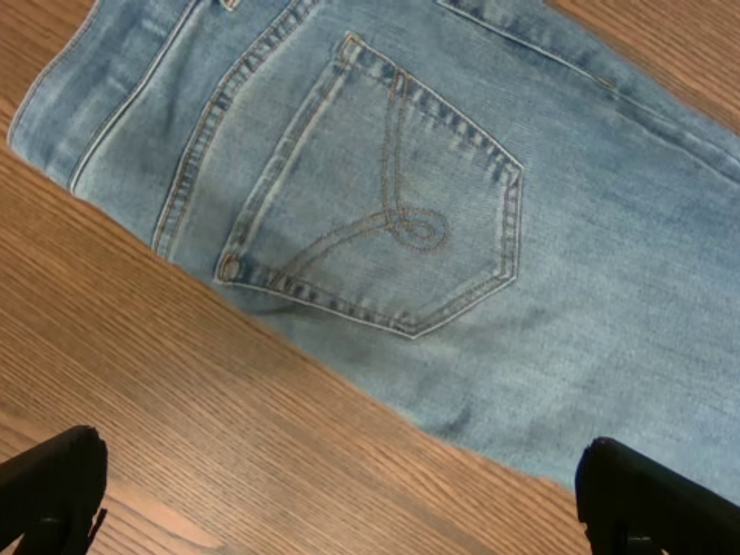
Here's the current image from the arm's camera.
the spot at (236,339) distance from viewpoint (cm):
29
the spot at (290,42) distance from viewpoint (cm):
28
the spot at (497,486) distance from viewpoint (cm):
30
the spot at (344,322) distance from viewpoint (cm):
29
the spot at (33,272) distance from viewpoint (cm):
29
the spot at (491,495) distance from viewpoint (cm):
30
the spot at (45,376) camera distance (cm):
30
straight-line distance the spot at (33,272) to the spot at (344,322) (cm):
19
